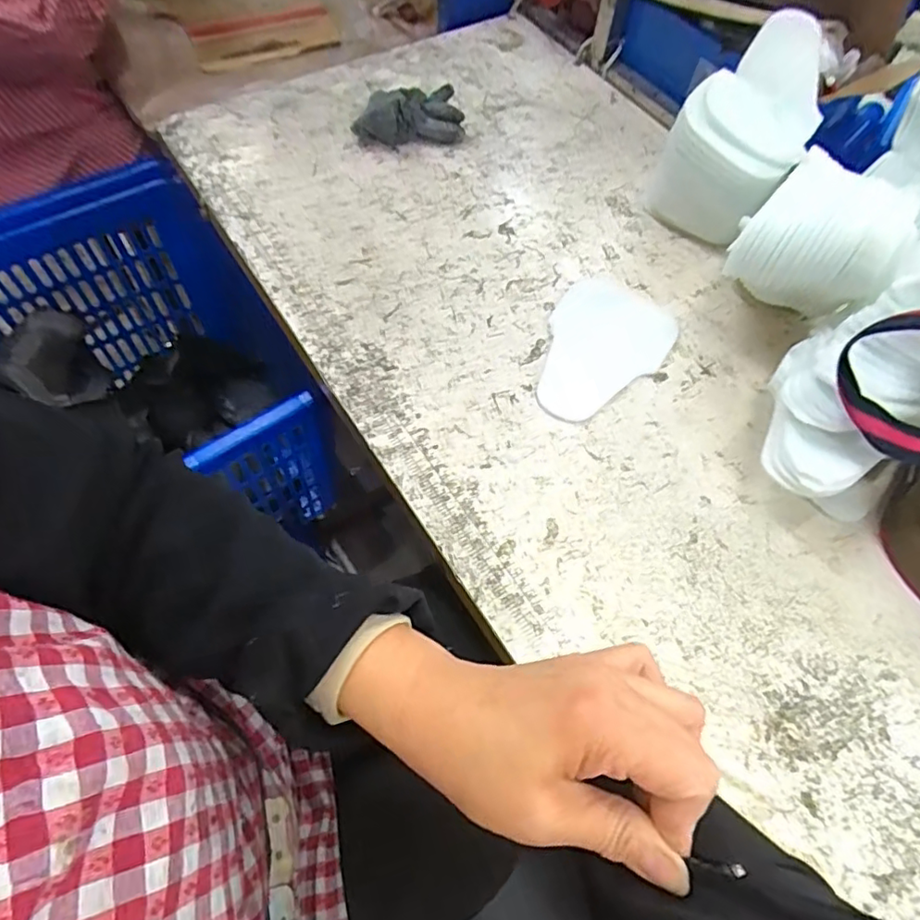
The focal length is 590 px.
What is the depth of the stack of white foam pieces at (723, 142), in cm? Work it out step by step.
Endpoints: (820, 25), (658, 220)
Actual span ≈ 26.3 cm
Apparent span = √((820 − 658)² + (220 − 25)²) = 254 px
Distance from the camera = focal length × actual span / apparent span = 590 × 26.3 / 254 = 61.1 cm
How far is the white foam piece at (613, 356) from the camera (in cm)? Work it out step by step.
Endpoints: (637, 292), (562, 420)
Actual span ≈ 14.1 cm
Apparent span = √((637 − 562)² + (420 − 292)²) = 148 px
Distance from the camera = focal length × actual span / apparent span = 590 × 14.1 / 148 = 56.2 cm
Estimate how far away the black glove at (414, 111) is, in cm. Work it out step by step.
Endpoints: (351, 125), (464, 118)
Actual span ≈ 13.0 cm
Apparent span = √((464 − 351)² + (125 − 118)²) = 113 px
Distance from the camera = focal length × actual span / apparent span = 590 × 13.0 / 113 = 67.9 cm
